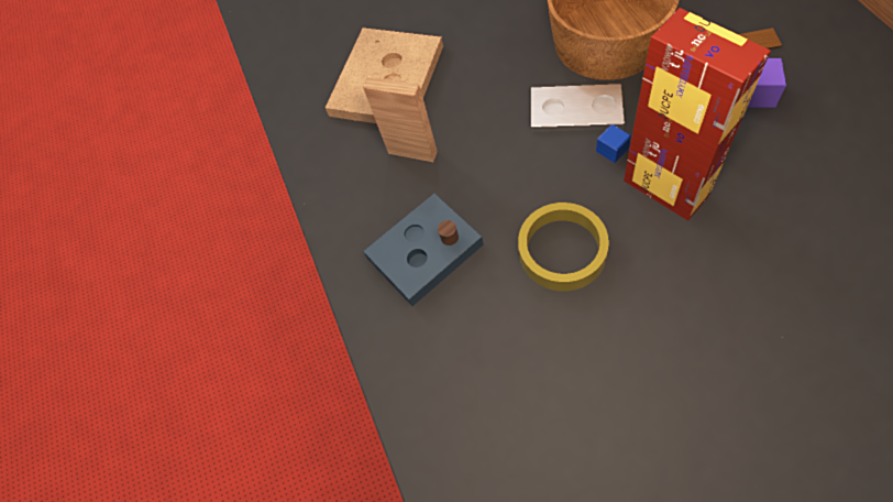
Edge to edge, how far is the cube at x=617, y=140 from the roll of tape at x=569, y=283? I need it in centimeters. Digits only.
8
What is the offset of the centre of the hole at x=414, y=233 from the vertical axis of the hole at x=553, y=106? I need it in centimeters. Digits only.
23
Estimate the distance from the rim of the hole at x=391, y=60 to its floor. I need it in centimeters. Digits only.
1
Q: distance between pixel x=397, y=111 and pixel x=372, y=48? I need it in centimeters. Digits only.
19
